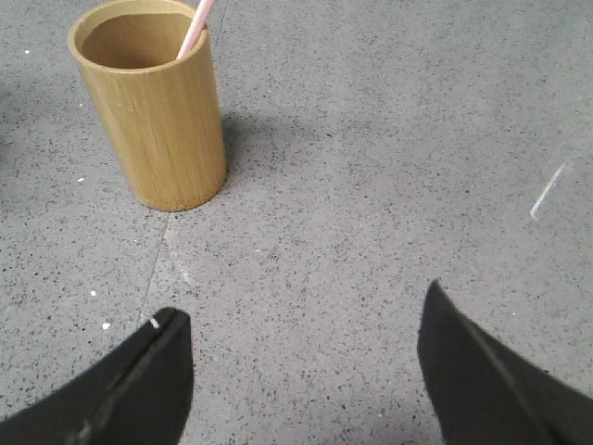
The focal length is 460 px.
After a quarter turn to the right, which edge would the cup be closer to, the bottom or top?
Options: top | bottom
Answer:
top
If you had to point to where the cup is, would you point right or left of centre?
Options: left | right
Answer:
left
